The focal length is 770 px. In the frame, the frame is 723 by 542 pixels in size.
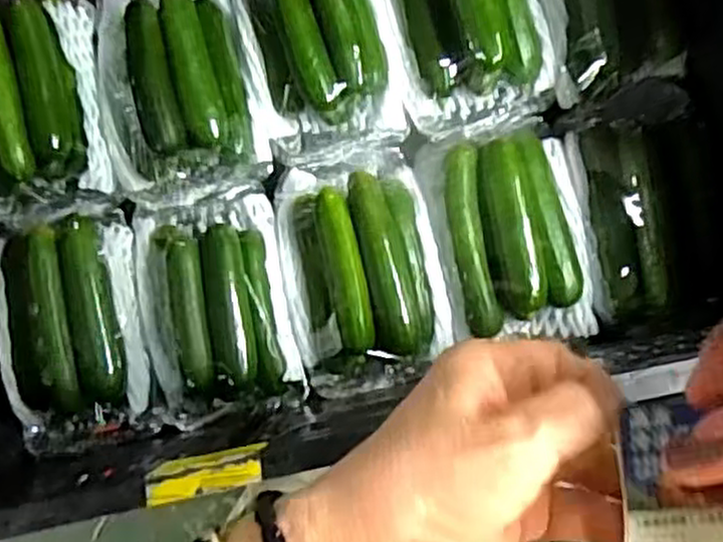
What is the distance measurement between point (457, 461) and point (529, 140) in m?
0.380

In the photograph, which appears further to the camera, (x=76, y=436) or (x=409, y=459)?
(x=76, y=436)

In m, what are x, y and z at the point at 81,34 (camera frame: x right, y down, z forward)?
(-0.213, -0.180, 0.589)

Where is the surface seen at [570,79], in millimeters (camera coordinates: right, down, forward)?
(159, -145, 586)

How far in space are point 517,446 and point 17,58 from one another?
18.91 inches

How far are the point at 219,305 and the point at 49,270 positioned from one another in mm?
125

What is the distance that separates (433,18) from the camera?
1.913 feet

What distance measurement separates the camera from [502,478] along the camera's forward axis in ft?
0.810

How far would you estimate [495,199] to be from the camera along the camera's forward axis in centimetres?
56.0

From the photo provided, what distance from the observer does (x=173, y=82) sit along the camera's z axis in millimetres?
557

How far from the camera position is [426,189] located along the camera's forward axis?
595 mm

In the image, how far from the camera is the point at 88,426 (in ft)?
1.969

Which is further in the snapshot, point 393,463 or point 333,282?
point 333,282

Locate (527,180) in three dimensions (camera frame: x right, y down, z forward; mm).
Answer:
(121, -66, 564)

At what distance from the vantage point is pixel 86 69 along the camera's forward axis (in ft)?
1.916

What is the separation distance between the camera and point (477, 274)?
0.564 meters

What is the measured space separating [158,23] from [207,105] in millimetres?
72

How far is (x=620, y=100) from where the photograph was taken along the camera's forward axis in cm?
58.8

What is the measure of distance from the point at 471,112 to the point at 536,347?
33.6 cm

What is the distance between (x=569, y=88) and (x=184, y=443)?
39.8cm

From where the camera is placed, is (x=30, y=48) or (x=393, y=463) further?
(x=30, y=48)
